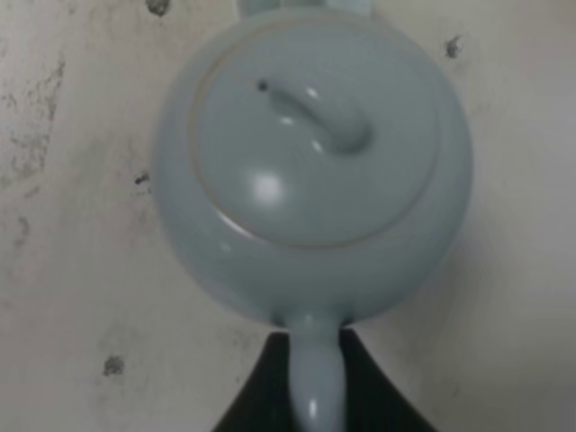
> I'm trying to figure out if pixel 78,407 or pixel 3,378 is closer to the camera. Which?
pixel 78,407
> Range to pixel 395,335, in cm? Just the number.
28
> Work out how far pixel 26,233 is from the camera's viewpoint. In cm, please. Just the number.
25
> Is pixel 426,409 less than 50 cm out from the lens? Return a boolean.
True
